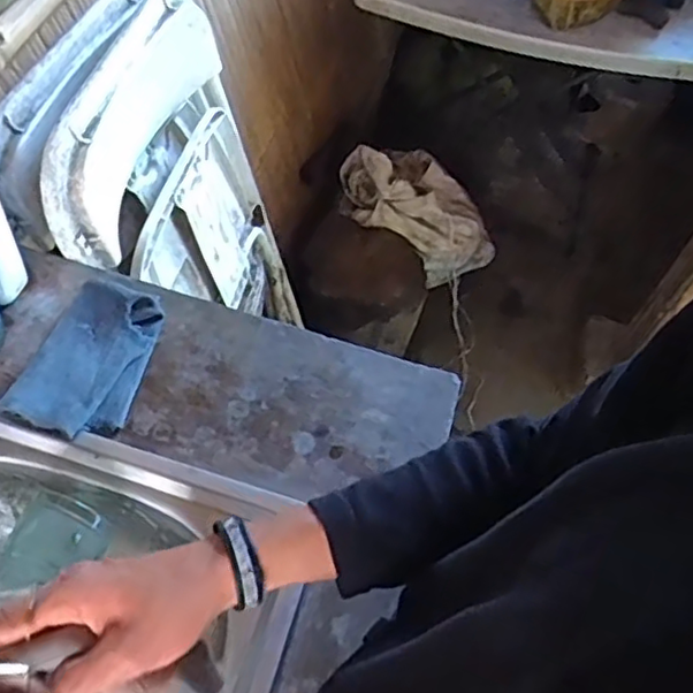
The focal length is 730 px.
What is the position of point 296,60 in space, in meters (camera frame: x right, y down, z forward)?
(-0.109, -0.627, 1.551)

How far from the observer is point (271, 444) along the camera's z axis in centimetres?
64.8

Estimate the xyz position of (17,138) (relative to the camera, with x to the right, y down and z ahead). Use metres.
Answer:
(-0.362, -0.228, 0.764)

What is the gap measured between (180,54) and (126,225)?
0.802 feet

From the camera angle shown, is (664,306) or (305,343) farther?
(664,306)

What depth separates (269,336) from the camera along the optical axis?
2.309ft

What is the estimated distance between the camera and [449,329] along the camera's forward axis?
175.1 centimetres

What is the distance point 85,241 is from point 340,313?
31.06 inches

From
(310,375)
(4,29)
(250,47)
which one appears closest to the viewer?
(310,375)

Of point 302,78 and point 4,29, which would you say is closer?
point 4,29

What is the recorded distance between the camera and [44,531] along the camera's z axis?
0.57 meters

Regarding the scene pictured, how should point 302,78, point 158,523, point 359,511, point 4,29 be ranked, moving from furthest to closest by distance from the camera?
point 302,78 → point 4,29 → point 158,523 → point 359,511

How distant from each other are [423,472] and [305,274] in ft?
3.68

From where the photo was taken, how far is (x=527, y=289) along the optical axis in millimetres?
1869

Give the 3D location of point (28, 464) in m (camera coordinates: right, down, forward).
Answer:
(-0.279, 0.103, 0.627)

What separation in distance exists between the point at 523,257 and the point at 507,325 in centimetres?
20.0

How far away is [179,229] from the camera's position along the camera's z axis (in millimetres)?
933

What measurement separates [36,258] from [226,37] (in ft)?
2.52

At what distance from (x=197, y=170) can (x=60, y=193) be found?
27.2cm

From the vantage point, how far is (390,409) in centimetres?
67.4

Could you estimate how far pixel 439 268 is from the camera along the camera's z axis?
5.718 ft

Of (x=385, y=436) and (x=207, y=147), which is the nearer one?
(x=385, y=436)

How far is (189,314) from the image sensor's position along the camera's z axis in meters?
0.71
